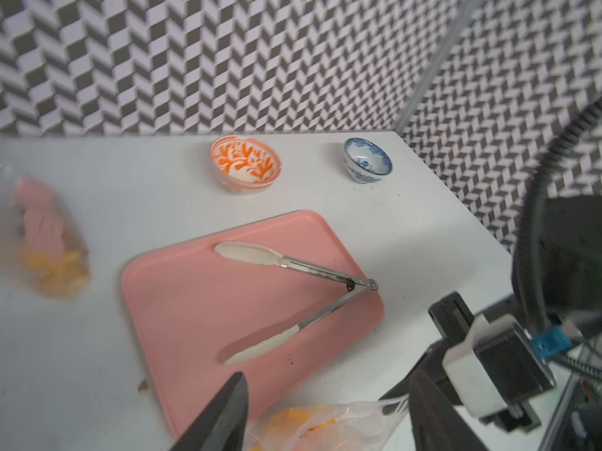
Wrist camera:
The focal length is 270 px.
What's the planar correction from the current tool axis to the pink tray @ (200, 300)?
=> 5.8 in left; 5.9 in down.
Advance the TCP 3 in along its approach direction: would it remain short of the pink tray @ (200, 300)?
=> Yes.
